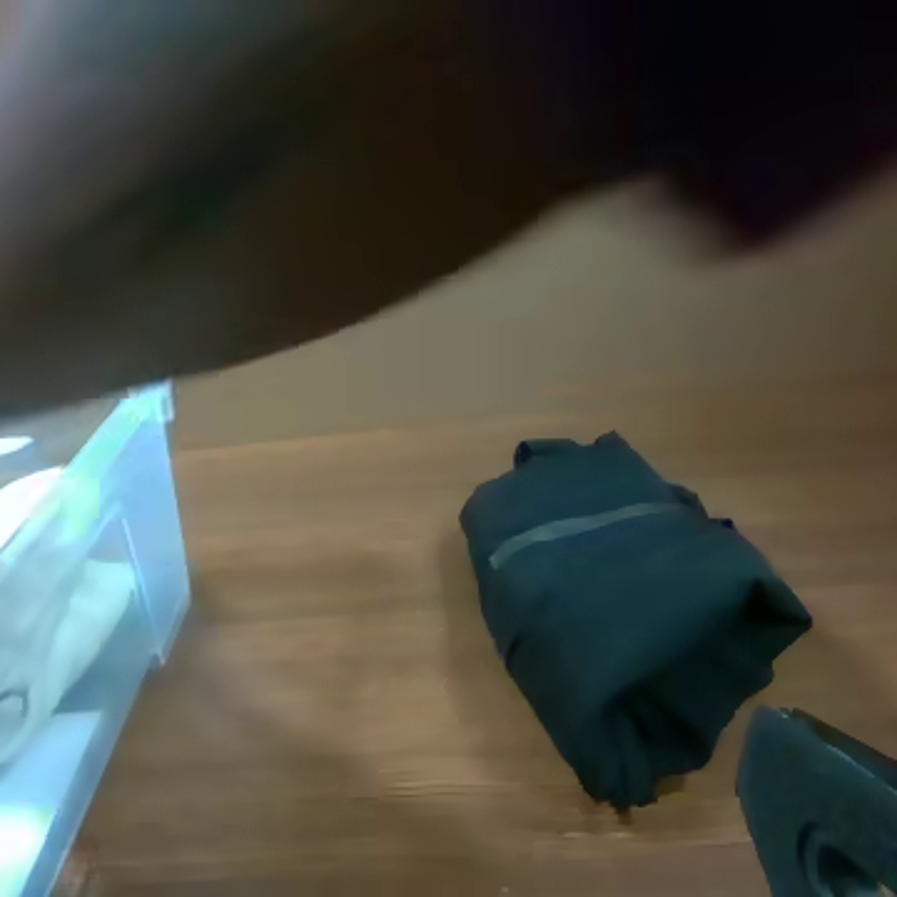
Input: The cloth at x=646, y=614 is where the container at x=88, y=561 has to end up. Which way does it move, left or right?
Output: Right
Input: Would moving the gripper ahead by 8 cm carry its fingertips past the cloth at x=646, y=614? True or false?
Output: False
